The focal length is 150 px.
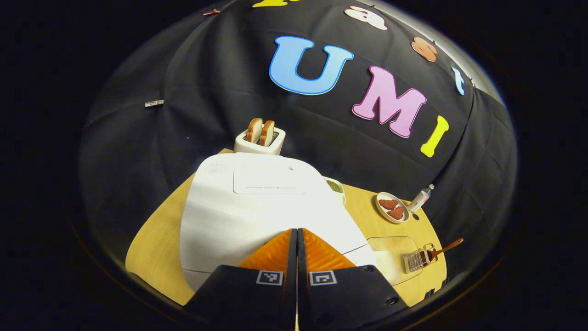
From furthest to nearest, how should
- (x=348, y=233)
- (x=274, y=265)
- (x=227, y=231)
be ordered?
(x=348, y=233) → (x=227, y=231) → (x=274, y=265)

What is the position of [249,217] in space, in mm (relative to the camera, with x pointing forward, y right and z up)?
(162, -54, -68)

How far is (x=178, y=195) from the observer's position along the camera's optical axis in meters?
0.315

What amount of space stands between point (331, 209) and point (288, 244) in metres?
0.109

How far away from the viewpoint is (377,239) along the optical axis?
26.8cm

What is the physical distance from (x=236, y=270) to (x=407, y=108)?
79.0 centimetres

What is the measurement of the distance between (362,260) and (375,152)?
0.593 meters

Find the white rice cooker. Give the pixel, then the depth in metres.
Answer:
(257, 207), 0.180 metres

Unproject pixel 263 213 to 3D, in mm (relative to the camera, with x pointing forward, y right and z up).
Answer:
(173, -39, -65)

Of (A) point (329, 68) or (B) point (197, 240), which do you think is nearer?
(B) point (197, 240)

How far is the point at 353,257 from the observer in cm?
13.4

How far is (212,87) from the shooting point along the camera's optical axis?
0.470 m

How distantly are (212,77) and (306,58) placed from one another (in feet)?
1.322

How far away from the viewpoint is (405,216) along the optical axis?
502 mm

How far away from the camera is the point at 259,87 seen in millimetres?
498

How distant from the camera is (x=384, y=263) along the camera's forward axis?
27.1 cm

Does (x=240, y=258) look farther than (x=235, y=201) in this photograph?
No

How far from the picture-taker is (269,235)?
0.147 meters
